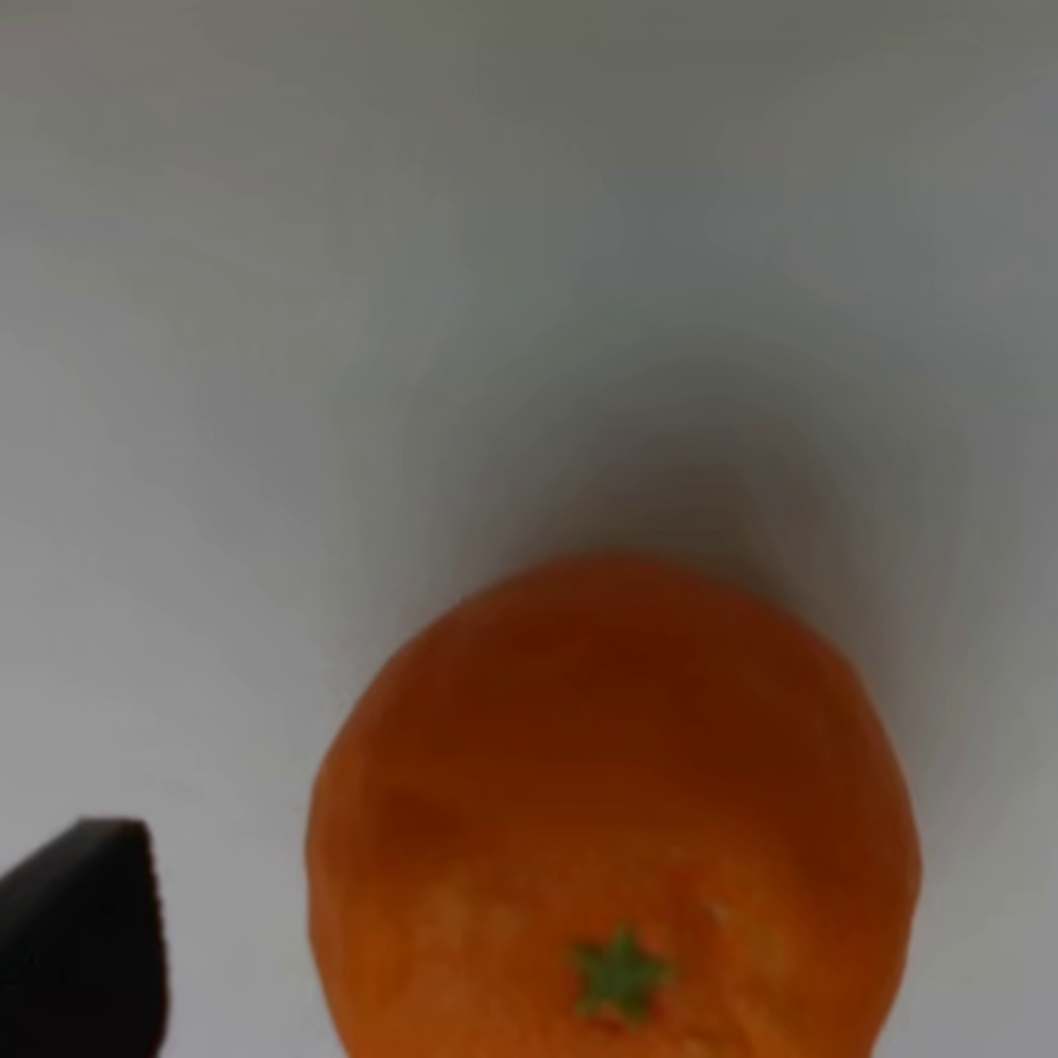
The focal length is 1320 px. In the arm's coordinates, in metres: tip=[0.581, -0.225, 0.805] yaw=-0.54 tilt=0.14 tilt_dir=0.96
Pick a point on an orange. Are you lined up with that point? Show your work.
Orange: pixel (717, 909)
Spot straight below the gripper: (621, 587)
Gap right in the image ~ 0.008 m
Gap up in the image ~ -0.016 m
Image right, in the arm's axes = (cos(yaw), sin(yaw)) = (cos(-0.54), sin(-0.54)) = (0.858, -0.514)
Image up, in the arm's axes = (-sin(yaw), cos(yaw)) = (0.514, 0.858)
Move = gap right * image right + gap up * image up = 0.008 * (0.858, -0.514) + (-0.016) * (0.514, 0.858) = (-0.001, -0.018) m
New position = tip + move = (0.581, -0.225) + (-0.001, -0.018) = (0.580, -0.243) m
Distance to move = sqrt((-0.001)**2 + (-0.018)**2) = 0.018 m
Lined up (within 0.02 m)? 0.018 < 0.02, so yes
